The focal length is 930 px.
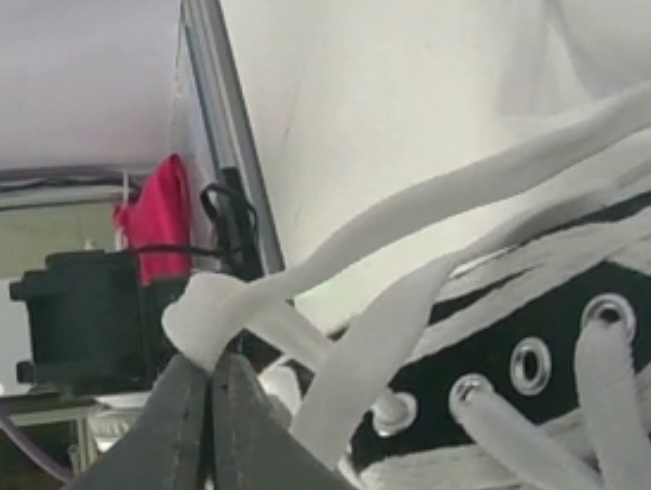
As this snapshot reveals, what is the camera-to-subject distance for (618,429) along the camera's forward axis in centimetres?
12.9

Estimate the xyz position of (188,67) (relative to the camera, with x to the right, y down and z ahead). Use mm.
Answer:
(-114, -146, 761)

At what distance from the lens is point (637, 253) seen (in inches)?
5.17

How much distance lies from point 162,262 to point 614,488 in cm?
50.3

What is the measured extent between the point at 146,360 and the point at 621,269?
0.434 m

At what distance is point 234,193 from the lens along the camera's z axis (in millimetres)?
590

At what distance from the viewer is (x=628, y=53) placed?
0.209 meters

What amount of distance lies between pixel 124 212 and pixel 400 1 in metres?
0.616

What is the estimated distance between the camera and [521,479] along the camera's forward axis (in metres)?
0.144

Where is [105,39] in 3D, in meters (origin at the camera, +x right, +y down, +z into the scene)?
(-0.193, -0.180, 0.801)

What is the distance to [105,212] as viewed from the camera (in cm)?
93.1

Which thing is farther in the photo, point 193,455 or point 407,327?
point 407,327

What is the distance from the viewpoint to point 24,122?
2.825 feet

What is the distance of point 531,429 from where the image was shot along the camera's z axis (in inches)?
5.62

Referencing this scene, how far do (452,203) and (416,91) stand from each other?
176 millimetres

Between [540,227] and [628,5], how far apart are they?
0.077 meters

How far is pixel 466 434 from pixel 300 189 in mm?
333

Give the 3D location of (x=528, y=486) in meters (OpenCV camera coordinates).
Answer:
(0.031, 0.037, 0.145)

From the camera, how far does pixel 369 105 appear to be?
0.369 m
